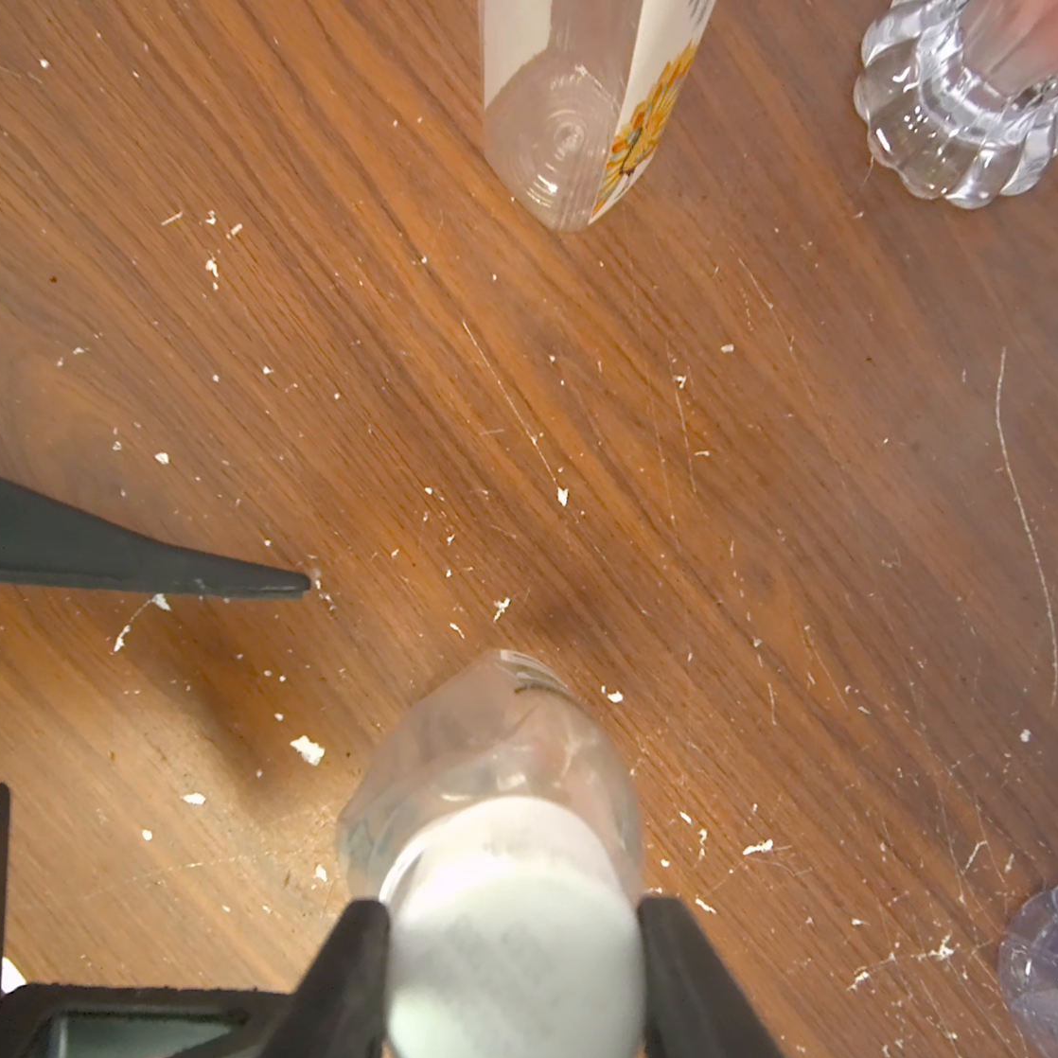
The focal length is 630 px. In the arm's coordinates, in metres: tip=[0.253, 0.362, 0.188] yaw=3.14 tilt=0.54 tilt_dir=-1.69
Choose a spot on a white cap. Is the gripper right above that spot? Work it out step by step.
White cap: pixel (515, 976)
Spot straight below the gripper: (490, 935)
Error right in the picture ≈ 0.003 m
Error up in the picture ≈ -0.001 m
Picture right, in the arm's axes = (cos(yaw), sin(yaw)) = (cos(3.14), sin(3.14)) = (-1.000, 0.002)
Picture up, in the arm's axes = (-sin(yaw), cos(yaw)) = (-0.002, -1.000)
Move = error right * picture right + error up * picture up = 0.003 * (-1.000, 0.002) + (-0.001) * (-0.002, -1.000) = (-0.003, 0.001) m
Target = tip + move = (0.253, 0.362) + (-0.003, 0.001) = (0.250, 0.363) m
Length of the move = sqrt((-0.003)^2 + 0.001^2) = 0.003 m
Lined up (within 0.02 m)? 0.003 < 0.02, so yes
